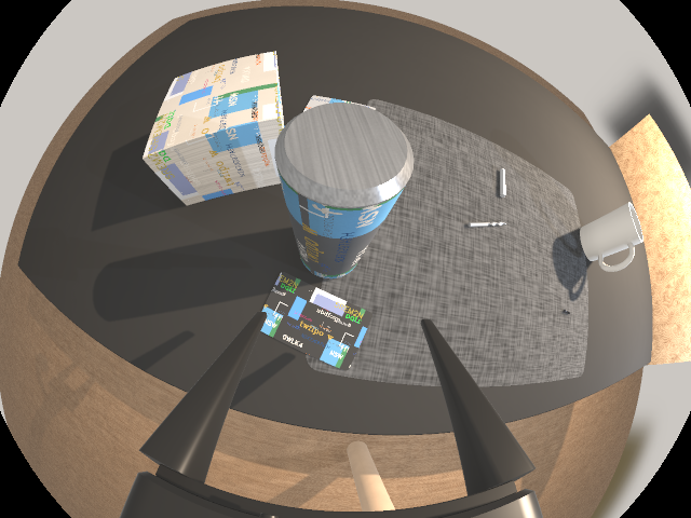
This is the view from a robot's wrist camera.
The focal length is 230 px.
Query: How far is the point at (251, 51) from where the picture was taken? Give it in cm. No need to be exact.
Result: Its depth is about 29 centimetres.
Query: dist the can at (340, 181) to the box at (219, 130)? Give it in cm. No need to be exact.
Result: ~12 centimetres
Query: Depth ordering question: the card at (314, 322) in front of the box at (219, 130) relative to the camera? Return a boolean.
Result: False
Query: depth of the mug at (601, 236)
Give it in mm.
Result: It's about 211 millimetres away.
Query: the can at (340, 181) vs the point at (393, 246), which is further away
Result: The point at (393, 246) is further away.
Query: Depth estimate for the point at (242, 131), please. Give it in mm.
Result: The depth is 139 millimetres.
